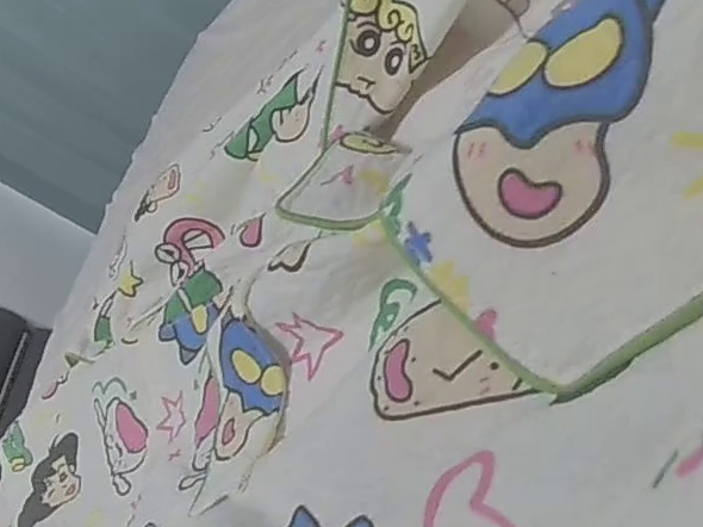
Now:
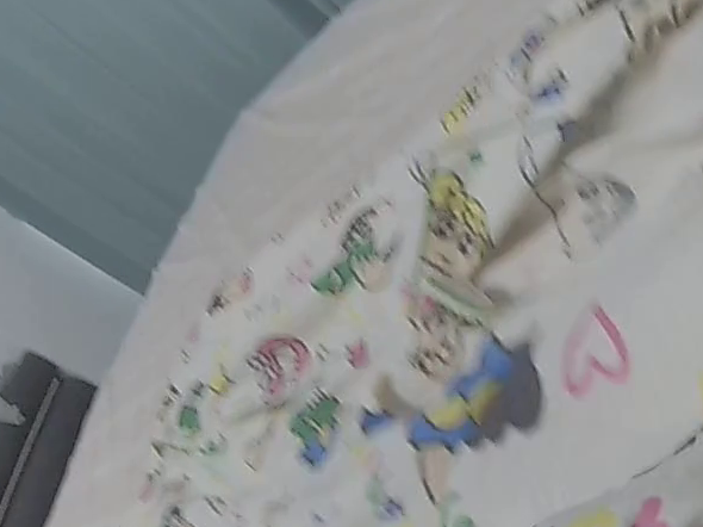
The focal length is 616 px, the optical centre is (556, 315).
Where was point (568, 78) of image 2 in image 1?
out of view
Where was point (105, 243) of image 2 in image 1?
[72, 193]
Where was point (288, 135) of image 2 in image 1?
[239, 39]
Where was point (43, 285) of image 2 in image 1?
[8, 234]
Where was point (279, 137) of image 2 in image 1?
[230, 44]
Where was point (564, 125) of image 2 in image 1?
out of view
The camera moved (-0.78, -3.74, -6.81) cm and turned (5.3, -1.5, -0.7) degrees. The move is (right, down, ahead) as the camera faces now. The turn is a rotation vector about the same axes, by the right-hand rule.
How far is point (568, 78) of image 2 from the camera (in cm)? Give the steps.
In image 1: out of view, so can't triangulate
Depth by eye ≈ 24.4 cm
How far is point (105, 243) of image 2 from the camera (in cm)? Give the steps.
In image 1: (72, 193)
Lens distortion: too large to triangulate
Depth by eye ≈ 203.7 cm
